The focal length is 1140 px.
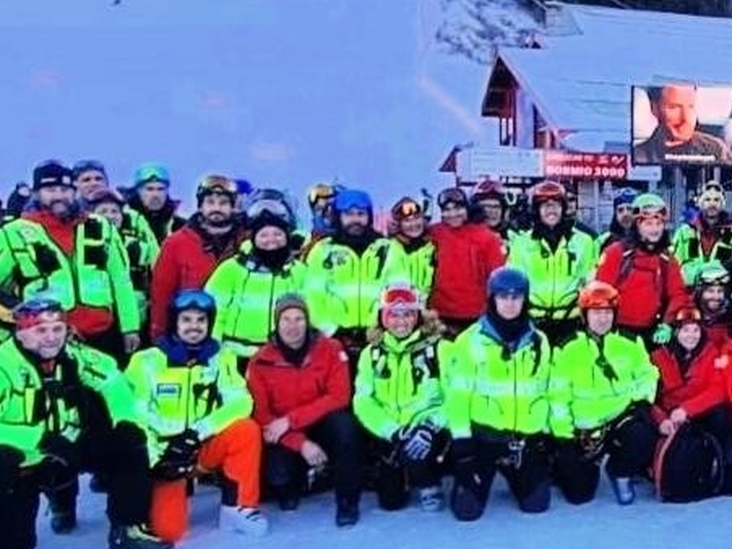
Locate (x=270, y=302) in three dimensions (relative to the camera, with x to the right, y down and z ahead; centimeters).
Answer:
(-42, 12, 522)

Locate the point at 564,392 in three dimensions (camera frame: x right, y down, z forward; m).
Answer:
(0.84, 0.50, 4.83)

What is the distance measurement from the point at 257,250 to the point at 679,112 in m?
12.8

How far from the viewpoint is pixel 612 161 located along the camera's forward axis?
18155mm

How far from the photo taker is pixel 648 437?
4907mm

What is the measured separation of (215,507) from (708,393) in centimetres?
220

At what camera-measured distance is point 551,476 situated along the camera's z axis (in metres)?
4.94

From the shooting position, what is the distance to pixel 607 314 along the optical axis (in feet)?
16.1

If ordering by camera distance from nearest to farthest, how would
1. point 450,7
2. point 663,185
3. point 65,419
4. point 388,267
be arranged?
1. point 65,419
2. point 388,267
3. point 663,185
4. point 450,7

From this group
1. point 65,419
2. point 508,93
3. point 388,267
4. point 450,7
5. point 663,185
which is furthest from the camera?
point 450,7

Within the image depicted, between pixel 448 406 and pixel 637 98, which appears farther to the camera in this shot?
pixel 637 98

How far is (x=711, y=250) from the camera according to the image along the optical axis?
6629 millimetres

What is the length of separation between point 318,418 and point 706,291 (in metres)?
1.94

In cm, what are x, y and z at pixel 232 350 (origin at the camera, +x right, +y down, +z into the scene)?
(-54, 31, 488)

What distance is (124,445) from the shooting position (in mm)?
4451

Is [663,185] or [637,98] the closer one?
[637,98]

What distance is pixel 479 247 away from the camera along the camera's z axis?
19.5ft

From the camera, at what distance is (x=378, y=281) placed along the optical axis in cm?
555

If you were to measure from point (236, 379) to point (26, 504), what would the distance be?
33.7 inches

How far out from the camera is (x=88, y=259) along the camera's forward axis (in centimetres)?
514

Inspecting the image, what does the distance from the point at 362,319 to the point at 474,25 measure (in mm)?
27242

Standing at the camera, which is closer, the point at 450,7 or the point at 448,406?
the point at 448,406

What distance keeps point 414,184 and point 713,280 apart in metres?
17.0
